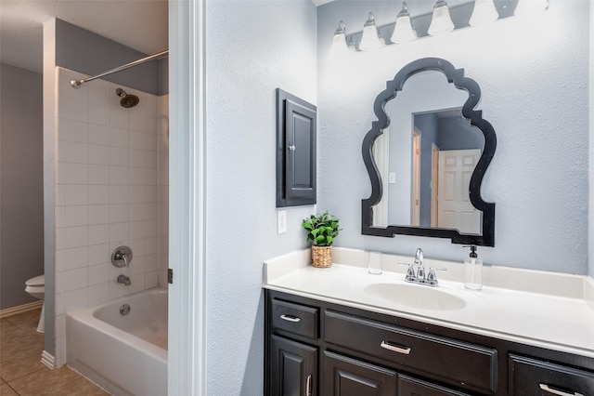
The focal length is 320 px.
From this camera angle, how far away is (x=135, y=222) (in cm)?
274

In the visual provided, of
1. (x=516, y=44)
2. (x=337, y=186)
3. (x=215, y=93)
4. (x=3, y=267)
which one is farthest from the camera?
(x=3, y=267)

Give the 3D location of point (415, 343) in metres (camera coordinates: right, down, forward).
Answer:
(0.44, 0.54, 1.19)

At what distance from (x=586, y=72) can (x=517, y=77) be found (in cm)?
24

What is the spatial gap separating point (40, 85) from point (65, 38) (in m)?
1.46

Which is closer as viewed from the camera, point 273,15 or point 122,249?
point 273,15

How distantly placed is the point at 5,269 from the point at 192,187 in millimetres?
3159

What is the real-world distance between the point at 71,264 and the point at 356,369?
2.13 m

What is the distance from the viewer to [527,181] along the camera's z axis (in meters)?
1.48

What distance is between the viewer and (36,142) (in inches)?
129

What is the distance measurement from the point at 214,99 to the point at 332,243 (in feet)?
3.67

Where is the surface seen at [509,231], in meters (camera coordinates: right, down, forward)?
(1.01, 0.16, 1.52)

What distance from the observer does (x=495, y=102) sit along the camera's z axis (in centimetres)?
155

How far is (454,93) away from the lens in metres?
1.63

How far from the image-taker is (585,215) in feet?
4.49

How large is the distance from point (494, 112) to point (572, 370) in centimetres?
111

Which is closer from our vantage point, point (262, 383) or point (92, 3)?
point (262, 383)

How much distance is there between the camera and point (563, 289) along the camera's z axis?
1.38m

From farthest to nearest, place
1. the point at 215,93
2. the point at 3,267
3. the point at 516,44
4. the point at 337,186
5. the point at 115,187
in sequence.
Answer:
the point at 3,267
the point at 115,187
the point at 337,186
the point at 516,44
the point at 215,93

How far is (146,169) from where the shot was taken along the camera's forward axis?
2.83 m

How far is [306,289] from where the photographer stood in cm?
146

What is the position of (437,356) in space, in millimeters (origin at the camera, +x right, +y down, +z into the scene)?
(507, 570, 1148)
